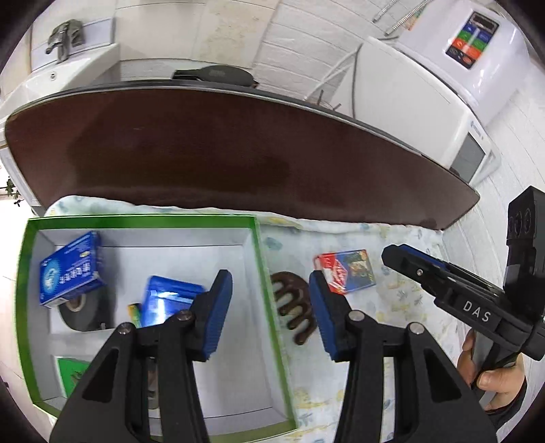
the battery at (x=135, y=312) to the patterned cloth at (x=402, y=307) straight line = 40.2cm
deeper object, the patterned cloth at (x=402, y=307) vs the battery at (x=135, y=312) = the patterned cloth
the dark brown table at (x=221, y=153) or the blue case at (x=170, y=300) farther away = the dark brown table
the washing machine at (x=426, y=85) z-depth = 24.8cm
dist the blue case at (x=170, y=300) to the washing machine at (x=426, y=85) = 50.7cm
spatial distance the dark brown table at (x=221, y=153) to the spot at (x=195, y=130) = 3.7cm
